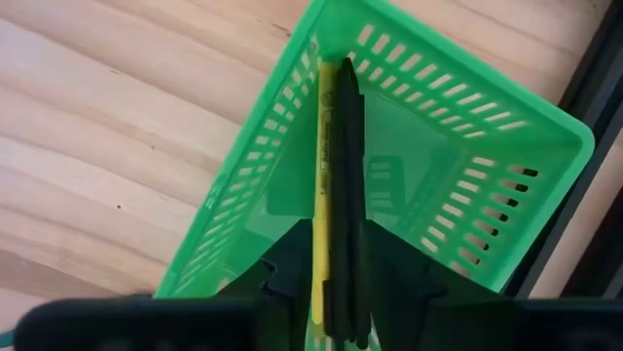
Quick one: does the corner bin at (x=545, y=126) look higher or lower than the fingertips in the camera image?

Higher.

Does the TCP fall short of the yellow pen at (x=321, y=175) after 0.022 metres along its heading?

Yes.

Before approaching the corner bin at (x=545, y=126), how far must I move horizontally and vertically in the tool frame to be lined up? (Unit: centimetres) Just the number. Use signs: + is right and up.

[+7.9, +3.2]

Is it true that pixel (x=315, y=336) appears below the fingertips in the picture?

Yes.

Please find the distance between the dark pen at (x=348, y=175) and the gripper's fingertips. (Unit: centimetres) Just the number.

3.7

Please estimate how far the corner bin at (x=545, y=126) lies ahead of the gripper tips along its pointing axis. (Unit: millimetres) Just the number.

22

